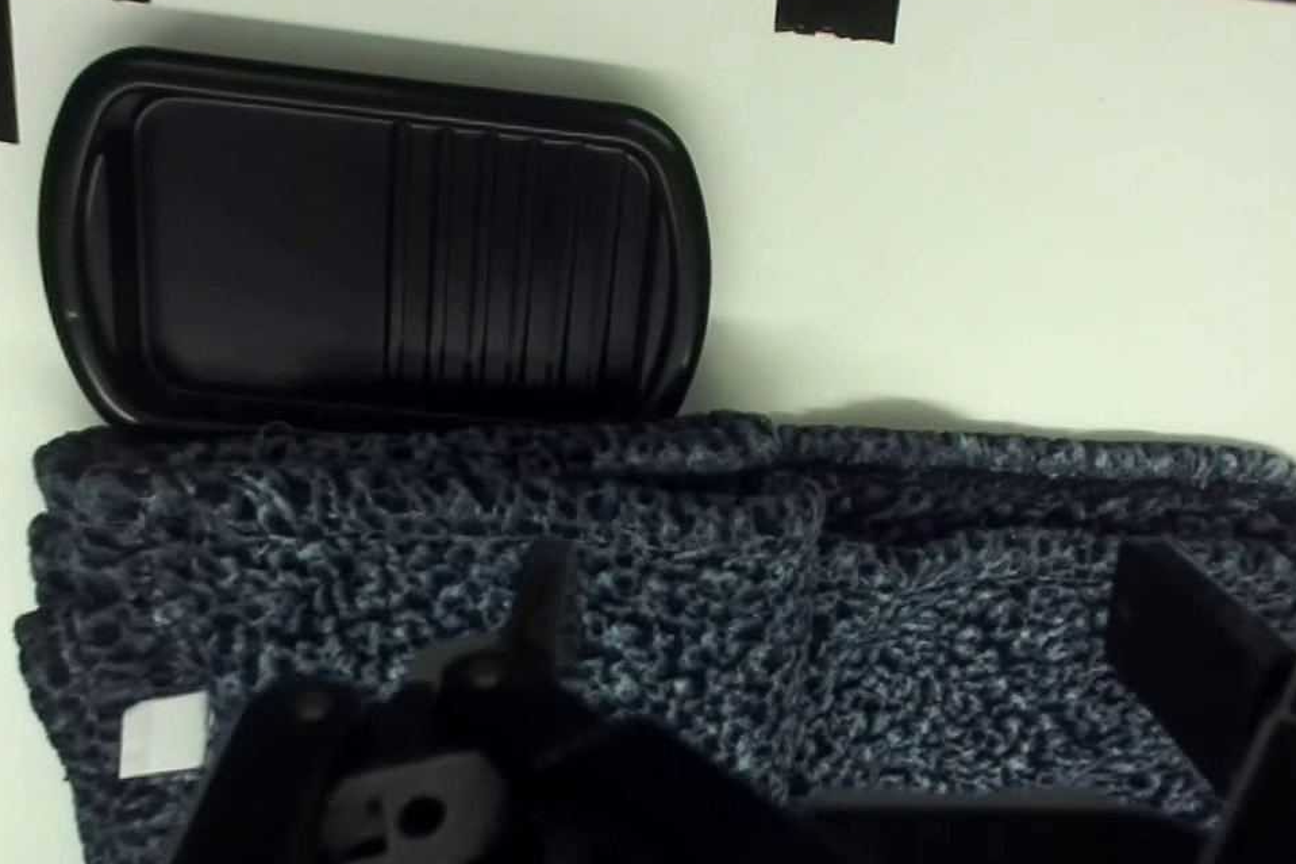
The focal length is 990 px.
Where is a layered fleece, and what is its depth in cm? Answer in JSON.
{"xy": [669, 606], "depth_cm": 39.6}
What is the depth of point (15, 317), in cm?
42.7
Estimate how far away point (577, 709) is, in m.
0.109
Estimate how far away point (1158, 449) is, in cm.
47.3
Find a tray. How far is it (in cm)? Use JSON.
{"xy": [292, 242], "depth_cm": 42.0}
